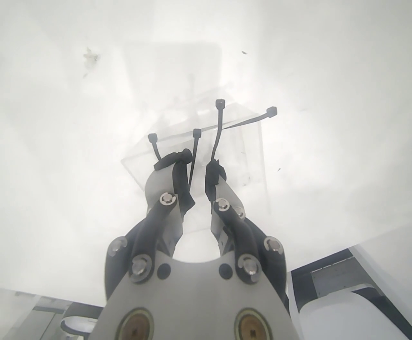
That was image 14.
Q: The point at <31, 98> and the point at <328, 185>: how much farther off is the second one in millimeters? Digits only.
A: 51
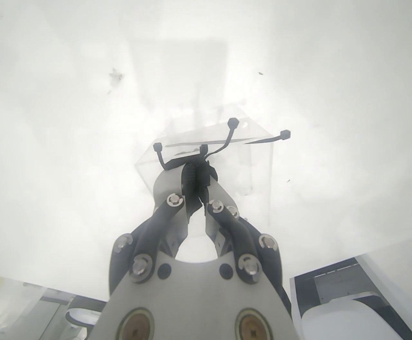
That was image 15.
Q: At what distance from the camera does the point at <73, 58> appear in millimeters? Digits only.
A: 105
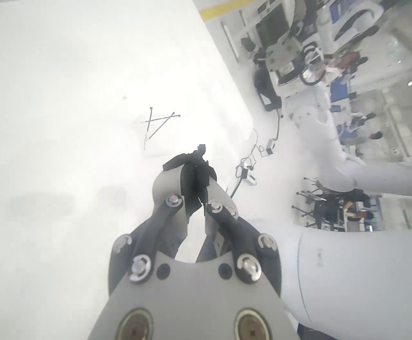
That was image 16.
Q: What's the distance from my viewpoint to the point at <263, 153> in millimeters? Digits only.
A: 2288
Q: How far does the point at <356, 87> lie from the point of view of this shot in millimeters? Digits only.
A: 3717
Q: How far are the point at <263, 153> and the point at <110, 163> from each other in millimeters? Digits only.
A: 2355
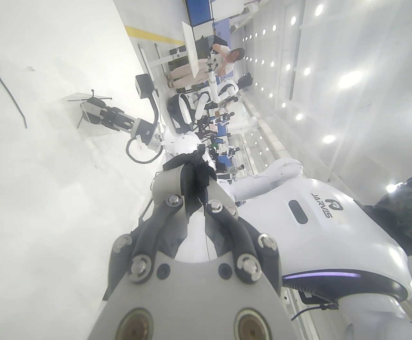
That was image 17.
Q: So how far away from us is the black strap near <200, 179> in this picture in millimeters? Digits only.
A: 123
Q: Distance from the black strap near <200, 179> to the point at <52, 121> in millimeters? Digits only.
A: 348
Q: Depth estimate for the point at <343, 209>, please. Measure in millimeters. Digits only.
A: 339
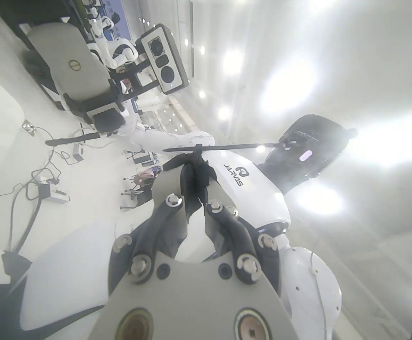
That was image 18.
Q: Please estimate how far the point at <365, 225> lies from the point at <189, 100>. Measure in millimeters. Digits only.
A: 6736
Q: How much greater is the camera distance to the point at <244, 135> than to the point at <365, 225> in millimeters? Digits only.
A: 2028
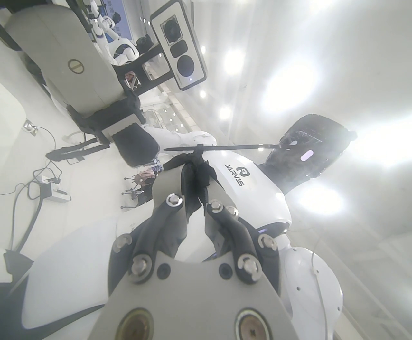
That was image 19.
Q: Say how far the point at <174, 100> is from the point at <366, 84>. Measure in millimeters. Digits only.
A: 5853
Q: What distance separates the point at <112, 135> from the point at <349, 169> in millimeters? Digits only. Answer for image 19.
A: 3946
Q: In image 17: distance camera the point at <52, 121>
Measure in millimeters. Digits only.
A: 285
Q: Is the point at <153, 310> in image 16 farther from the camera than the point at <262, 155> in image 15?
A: no
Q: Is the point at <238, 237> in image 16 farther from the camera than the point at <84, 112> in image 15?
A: no
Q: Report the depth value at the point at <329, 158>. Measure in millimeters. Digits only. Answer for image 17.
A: 3916
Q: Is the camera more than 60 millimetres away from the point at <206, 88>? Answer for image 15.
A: yes
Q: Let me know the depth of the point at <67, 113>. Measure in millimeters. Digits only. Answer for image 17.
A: 314
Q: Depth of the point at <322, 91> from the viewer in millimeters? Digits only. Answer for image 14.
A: 115
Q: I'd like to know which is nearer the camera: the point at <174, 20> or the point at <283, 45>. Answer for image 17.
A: point at <174, 20>
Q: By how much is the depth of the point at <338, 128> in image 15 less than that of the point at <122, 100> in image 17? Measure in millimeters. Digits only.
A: 373
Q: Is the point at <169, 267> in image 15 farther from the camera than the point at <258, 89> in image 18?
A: no
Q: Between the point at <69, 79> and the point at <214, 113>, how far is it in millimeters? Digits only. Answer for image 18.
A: 5868
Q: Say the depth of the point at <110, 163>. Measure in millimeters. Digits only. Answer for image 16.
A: 292
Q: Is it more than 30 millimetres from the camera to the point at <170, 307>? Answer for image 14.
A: yes
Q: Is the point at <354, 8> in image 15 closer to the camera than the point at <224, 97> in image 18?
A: yes
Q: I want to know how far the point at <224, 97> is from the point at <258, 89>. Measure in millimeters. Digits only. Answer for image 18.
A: 1279
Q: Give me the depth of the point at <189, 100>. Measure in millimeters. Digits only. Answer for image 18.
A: 6524
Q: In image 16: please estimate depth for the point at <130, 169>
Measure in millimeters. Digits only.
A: 317
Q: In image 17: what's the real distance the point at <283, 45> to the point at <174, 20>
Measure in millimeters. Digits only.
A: 3415
